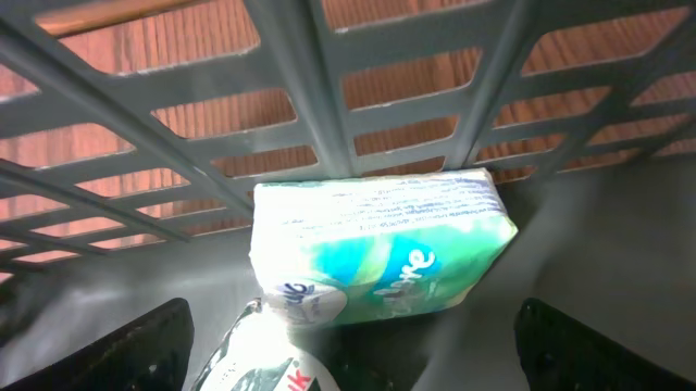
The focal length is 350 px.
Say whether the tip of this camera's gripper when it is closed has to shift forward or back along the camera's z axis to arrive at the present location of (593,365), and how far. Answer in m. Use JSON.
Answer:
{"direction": "back", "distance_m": 0.030}

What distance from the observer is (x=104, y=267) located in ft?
0.501

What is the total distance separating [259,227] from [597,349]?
0.079 m

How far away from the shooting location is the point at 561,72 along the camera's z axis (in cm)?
6.9

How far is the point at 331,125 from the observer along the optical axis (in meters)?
0.075

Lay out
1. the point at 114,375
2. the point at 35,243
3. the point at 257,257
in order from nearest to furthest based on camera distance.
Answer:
the point at 114,375
the point at 257,257
the point at 35,243

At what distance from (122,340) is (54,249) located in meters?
0.088

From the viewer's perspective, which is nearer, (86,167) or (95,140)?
(86,167)

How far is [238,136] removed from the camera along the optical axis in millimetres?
75

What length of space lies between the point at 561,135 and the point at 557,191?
5.6cm

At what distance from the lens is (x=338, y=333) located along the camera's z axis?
0.467ft

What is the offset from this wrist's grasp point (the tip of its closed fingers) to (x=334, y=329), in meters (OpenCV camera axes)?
(-0.006, 0.020, 0.047)

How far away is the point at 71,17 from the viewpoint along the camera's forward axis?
0.731 feet

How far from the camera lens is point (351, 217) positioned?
0.094 m

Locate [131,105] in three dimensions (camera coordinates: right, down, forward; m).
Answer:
(-0.038, -0.015, 0.060)

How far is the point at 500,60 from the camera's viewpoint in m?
0.062

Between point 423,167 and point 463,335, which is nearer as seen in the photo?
point 423,167

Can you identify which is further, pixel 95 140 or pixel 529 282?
pixel 95 140

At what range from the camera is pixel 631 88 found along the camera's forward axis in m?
0.080

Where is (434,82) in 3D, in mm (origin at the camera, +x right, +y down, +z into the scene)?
(41, -57, 176)

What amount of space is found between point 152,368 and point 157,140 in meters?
0.052

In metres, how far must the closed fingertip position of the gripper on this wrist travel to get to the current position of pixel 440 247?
0.032

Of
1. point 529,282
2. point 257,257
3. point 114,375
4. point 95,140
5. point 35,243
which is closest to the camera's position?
point 114,375

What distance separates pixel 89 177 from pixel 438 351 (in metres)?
0.132

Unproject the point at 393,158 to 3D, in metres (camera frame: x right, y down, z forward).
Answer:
(0.012, -0.010, 0.098)

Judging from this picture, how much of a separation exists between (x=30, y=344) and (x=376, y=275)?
0.541ft

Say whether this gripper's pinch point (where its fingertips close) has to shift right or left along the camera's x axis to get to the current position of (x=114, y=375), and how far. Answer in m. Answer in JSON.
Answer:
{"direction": "left", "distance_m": 0.044}
